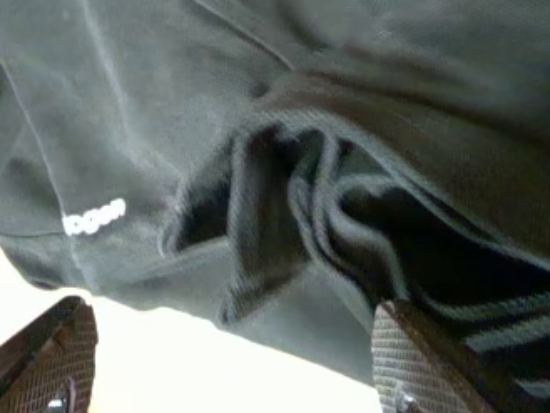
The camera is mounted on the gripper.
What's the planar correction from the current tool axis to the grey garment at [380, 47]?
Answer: Right 4.1 cm, then up 2.8 cm
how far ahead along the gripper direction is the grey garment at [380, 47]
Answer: Around 7.7 cm
